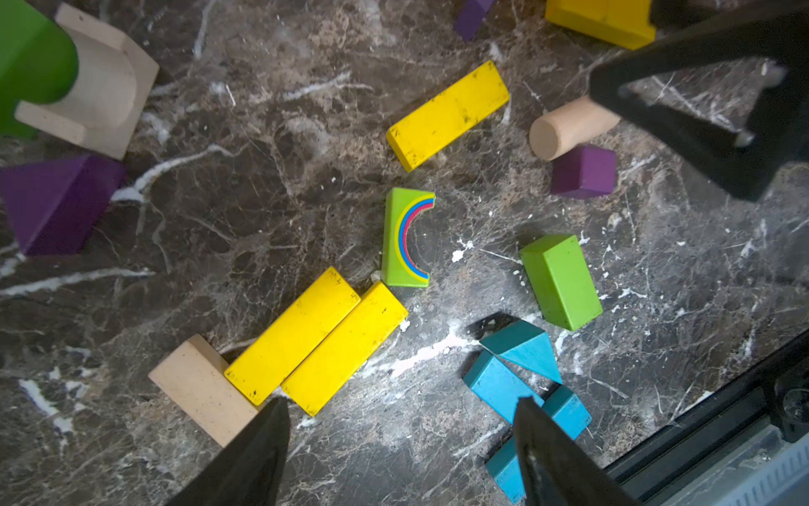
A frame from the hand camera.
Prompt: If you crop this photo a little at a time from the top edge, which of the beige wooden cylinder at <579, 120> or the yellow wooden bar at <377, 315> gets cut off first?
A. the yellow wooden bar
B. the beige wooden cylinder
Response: B

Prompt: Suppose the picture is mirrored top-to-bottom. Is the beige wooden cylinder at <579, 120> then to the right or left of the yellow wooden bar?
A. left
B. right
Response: B

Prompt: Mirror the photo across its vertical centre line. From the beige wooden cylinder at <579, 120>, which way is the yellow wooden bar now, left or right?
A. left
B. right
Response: B

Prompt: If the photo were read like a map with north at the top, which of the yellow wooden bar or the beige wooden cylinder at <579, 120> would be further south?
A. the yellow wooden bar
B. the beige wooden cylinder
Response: A

